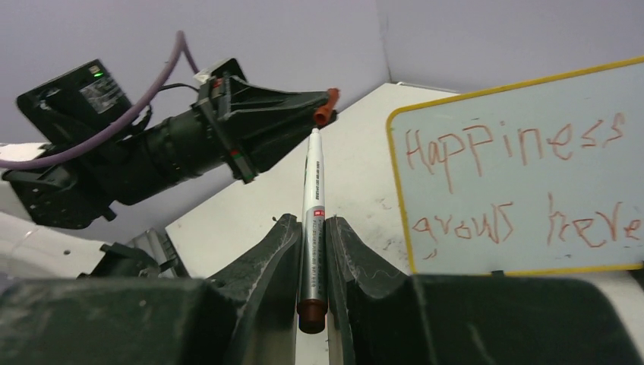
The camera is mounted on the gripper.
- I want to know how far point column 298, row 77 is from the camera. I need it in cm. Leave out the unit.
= 80.4
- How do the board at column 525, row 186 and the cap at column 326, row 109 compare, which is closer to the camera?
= cap
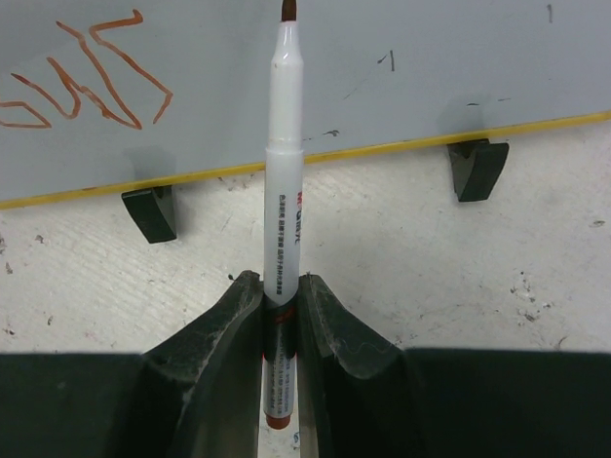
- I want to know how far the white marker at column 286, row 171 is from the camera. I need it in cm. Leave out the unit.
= 10.7
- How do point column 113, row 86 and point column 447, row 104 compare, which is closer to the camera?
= point column 113, row 86
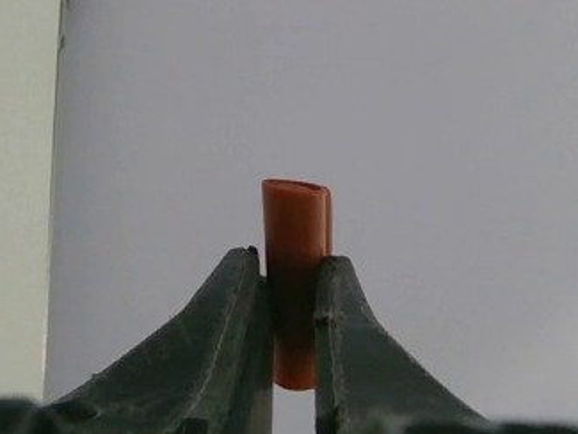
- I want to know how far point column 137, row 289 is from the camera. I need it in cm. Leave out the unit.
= 85.8
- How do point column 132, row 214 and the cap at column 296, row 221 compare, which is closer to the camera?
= cap at column 296, row 221
